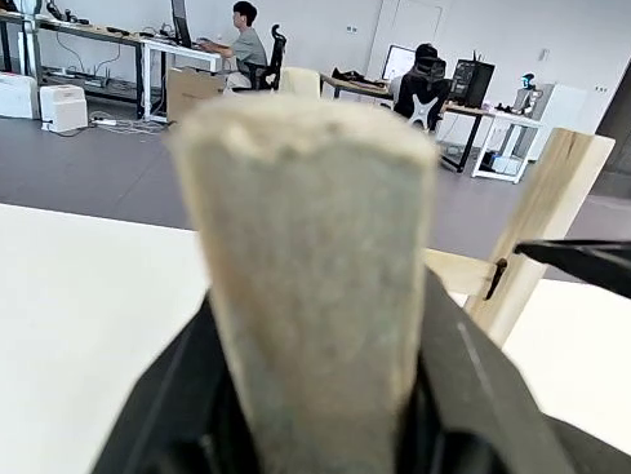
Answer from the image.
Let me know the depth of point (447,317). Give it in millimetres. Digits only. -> 63
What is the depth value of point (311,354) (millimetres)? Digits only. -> 56
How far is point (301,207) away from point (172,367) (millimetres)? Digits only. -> 31
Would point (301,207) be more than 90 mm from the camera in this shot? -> no
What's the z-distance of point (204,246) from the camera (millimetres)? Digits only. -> 54
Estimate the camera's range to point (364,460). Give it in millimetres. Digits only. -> 62
